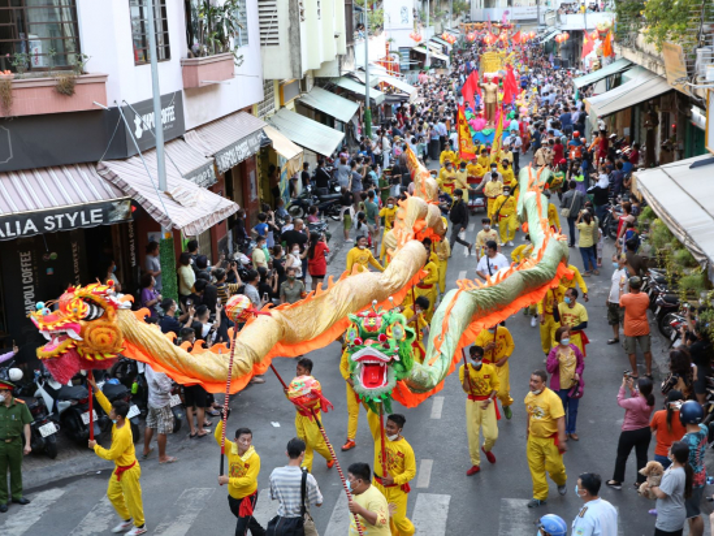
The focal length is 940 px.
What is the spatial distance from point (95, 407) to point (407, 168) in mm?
18260

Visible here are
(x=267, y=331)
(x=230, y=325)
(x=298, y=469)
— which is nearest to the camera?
(x=298, y=469)

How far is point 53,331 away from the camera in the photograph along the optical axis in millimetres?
7796

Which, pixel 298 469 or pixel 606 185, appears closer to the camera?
pixel 298 469

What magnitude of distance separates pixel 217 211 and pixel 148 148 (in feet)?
5.14

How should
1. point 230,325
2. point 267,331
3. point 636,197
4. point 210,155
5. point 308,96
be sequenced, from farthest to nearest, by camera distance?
1. point 308,96
2. point 636,197
3. point 210,155
4. point 230,325
5. point 267,331

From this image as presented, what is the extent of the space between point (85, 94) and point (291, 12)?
11.1m

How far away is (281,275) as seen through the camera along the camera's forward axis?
16.6 m

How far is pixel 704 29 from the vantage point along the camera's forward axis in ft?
59.7

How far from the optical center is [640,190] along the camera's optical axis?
55.4 ft

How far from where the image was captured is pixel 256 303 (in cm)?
1438

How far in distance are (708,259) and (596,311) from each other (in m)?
5.35

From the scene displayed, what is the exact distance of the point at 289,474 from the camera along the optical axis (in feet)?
25.5

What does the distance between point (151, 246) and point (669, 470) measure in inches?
397

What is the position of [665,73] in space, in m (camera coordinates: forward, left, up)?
(23.99, -7.86, 4.96)

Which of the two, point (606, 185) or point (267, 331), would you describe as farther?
point (606, 185)

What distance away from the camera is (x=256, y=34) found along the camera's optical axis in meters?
23.6

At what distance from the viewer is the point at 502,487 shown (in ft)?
33.7

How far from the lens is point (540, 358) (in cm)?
1447

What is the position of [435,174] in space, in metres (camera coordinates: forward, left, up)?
(28.51, -2.37, 2.82)

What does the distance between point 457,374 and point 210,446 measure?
13.9 feet

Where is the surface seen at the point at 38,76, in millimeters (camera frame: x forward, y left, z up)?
(13252, 4503, 2711)

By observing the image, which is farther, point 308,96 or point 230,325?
point 308,96
